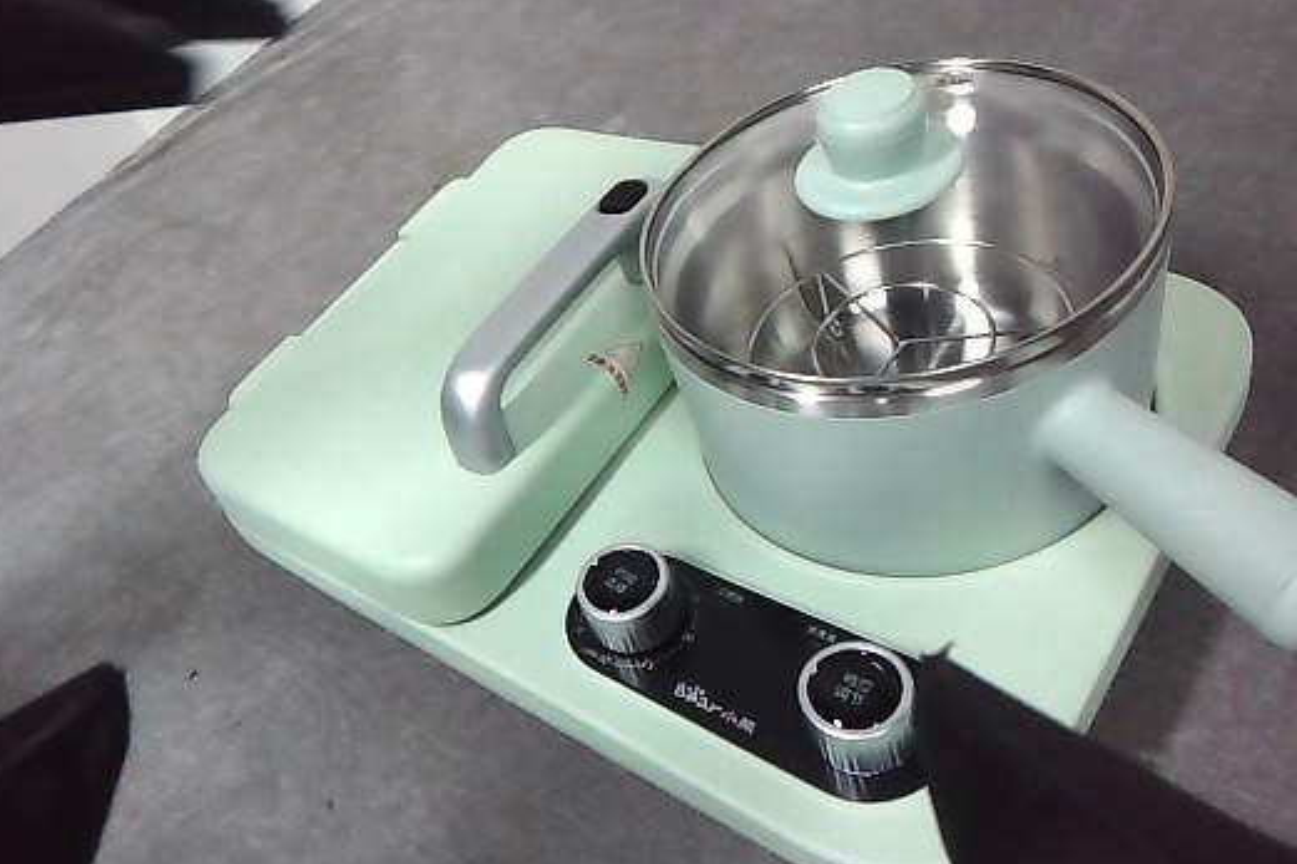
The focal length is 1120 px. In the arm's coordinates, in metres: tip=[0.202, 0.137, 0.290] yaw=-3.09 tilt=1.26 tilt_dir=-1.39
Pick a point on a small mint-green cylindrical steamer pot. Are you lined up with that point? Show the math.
Small mint-green cylindrical steamer pot: at (907, 270)
Going straight down, the gripper lands: below the picture
Offset right in the picture ≈ 0.086 m
Offset up in the picture ≈ 0.256 m
Picture right, in the arm's axes = (cos(yaw), sin(yaw)) = (cos(-3.09), sin(-3.09)) = (-0.999, -0.052)
Picture up, in the arm's axes = (-sin(yaw), cos(yaw)) = (0.052, -0.999)
Move = offset right × picture right + offset up × picture up = 0.086 × (-0.999, -0.052) + 0.256 × (0.052, -0.999) = (-0.073, -0.260) m
New position = tip + move = (0.202, 0.137) + (-0.073, -0.260) = (0.129, -0.123) m
Distance to move = √((-0.073)² + (-0.260)²) = 0.270 m
Lined up (within 0.02 m)? 0.270 ≥ 0.02, so no
